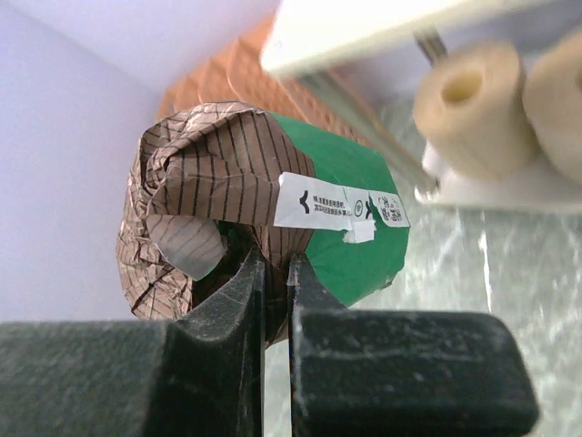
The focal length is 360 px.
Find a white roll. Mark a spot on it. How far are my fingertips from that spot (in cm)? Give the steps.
Where the fingertips would meet: pixel (290, 256), depth: about 14.9 cm
White roll: pixel (469, 114), depth: about 34.7 cm
Ahead = object depth - fingertip depth = 34.7 - 14.9 = 19.8 cm
Right of the fingertips: about 17.1 cm
Down from the fingertips: about -11.6 cm
Total distance = sqrt(ahead^2 + right^2 + down^2) = sqrt(19.8^2 + 17.1^2 + (-11.6)^2) = 28.6 cm
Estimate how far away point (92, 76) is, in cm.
64.3
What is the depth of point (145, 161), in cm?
11.9
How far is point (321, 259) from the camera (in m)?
0.146
